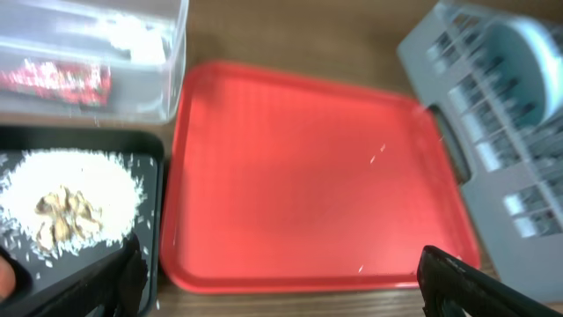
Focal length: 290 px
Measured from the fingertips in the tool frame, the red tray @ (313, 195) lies 4.0 centimetres right, 13.1 centimetres down and 23.9 centimetres forward.
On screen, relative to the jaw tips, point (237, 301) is lower.
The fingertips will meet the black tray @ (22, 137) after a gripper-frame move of 25.6 centimetres left, 3.1 centimetres down and 18.7 centimetres forward.
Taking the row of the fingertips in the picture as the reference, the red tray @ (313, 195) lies above it.
